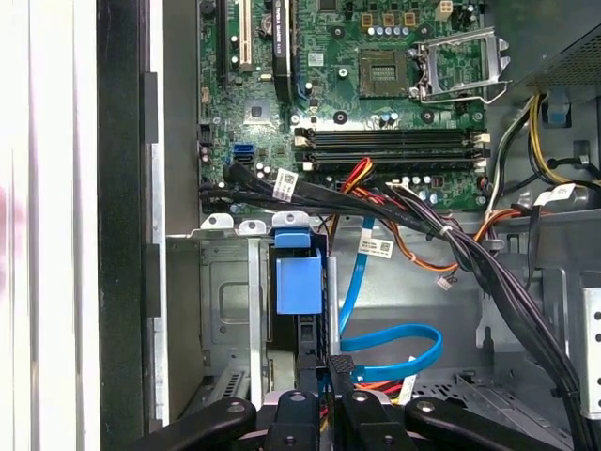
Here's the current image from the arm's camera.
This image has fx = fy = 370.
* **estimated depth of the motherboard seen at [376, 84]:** 31.8 cm
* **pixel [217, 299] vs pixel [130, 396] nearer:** pixel [130, 396]
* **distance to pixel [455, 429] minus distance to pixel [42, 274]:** -23.2 cm
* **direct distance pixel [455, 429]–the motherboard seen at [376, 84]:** 28.4 cm
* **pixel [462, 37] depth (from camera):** 31.3 cm
